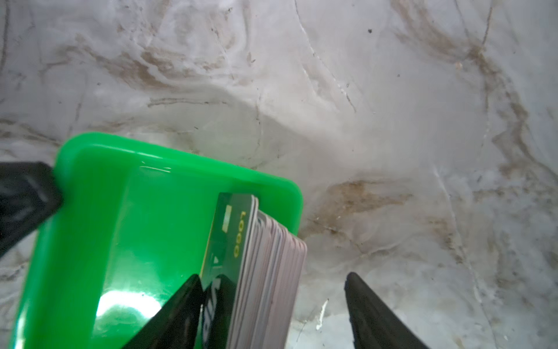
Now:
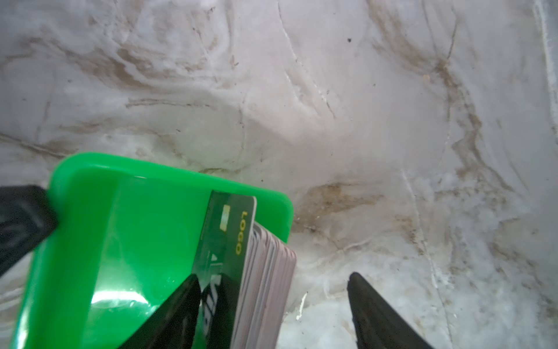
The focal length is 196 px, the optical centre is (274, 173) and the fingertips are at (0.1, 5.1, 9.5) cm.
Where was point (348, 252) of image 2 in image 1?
[374, 256]
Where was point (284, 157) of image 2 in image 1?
[302, 154]
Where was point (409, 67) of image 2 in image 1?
[437, 55]
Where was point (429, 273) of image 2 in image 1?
[470, 285]
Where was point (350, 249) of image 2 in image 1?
[375, 253]
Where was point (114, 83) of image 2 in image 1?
[138, 85]
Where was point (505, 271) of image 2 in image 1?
out of view
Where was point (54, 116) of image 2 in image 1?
[84, 116]
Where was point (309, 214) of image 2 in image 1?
[330, 214]
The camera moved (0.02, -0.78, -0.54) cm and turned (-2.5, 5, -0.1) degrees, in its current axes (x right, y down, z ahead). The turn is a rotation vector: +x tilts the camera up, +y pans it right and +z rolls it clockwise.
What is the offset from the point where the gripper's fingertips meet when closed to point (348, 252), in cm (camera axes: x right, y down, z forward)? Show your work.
Same point in image 1: (374, 256)
Lens distortion: small
Without the rotation = (374, 256) rotated by (2.5, -5, 0.1) degrees = (352, 243)
Disparity in y = 243 - 252 = -9 px, too small to triangulate
Depth: about 14.2 cm
Right of the camera: about 5.4 cm
Down from the camera: about 5.3 cm
Offset = (right, down, depth) - fingertips = (5.4, 5.3, 14.2) - (0.1, 5.1, 9.5) = (5.3, 0.2, 4.7) cm
Between the fingers? no
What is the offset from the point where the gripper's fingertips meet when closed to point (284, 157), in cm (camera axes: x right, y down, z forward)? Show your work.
Same point in image 1: (302, 154)
Lens distortion: small, but non-square pixels can throw off triangulation
Depth: about 13.9 cm
Right of the camera = (x - centre x) * depth / focal length = (284 - 274) * 13.9 / 196 = 0.7 cm
Down from the camera = (y - centre y) * depth / focal length = (157 - 173) * 13.9 / 196 = -1.1 cm
Offset = (right, down, depth) - fingertips = (0.7, -1.1, 13.9) - (0.1, 5.1, 9.5) = (0.6, -6.2, 4.4) cm
Between the fingers? no
